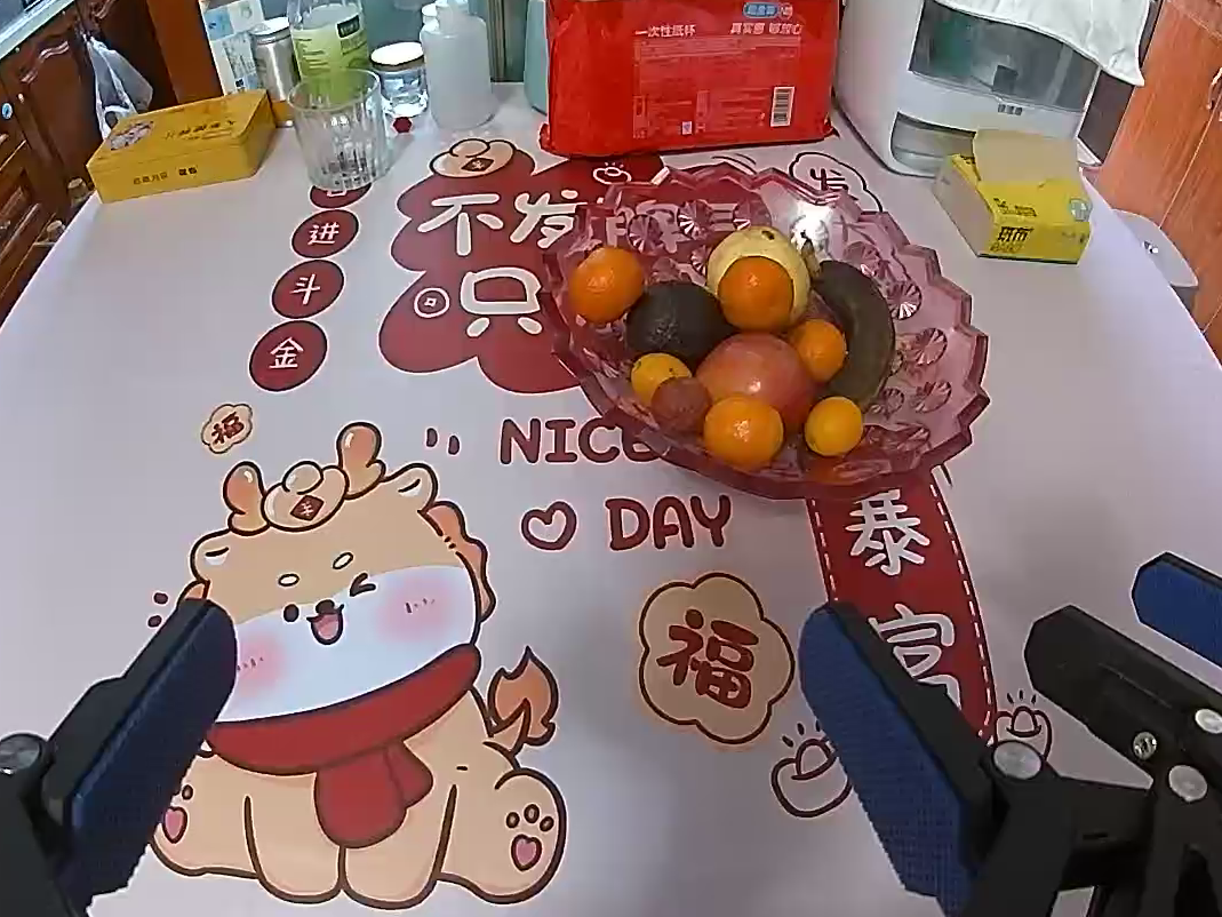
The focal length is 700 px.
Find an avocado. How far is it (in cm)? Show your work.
Pixel: (673, 319)
Edges: (643, 293), (704, 358)
Span in the image = sqrt((704 - 643)**2 + (358 - 293)**2) = 89 px
True span ~ 5.1 cm
Distance = focal length * true span / span in the image = 700 * 5.1 / 89 = 40.1 cm
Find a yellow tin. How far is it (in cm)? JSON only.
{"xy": [182, 158], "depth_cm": 59.5}
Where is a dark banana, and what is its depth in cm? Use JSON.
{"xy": [862, 334], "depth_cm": 39.8}
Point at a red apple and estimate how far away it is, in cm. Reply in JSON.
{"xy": [755, 374], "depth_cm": 36.0}
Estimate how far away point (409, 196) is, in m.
0.579
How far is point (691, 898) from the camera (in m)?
0.254
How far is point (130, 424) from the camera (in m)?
0.437
